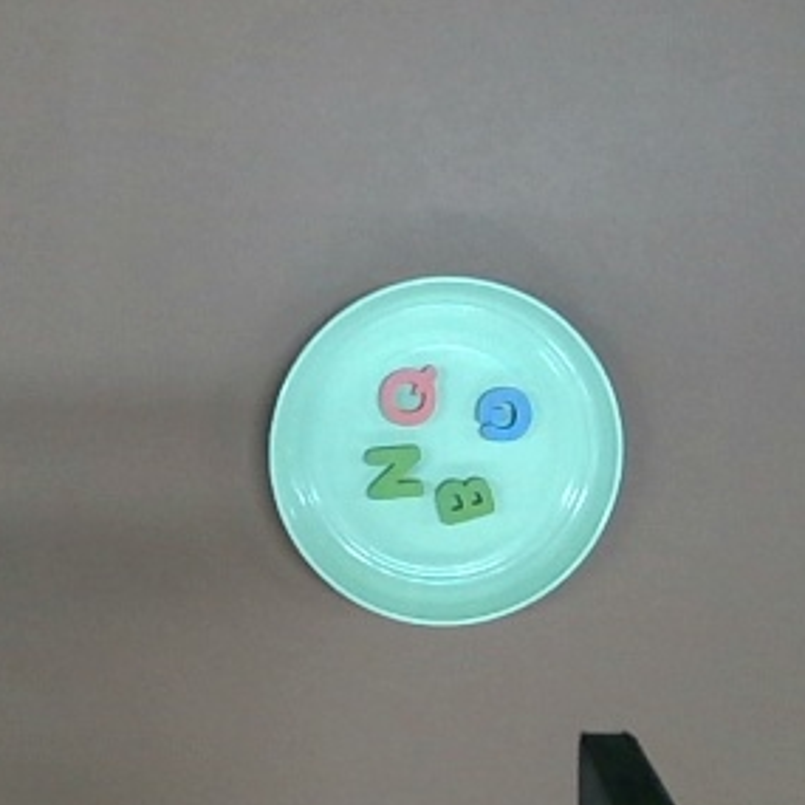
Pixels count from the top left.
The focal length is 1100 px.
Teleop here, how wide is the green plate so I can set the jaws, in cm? about 19.8cm
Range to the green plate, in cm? about 63.1cm
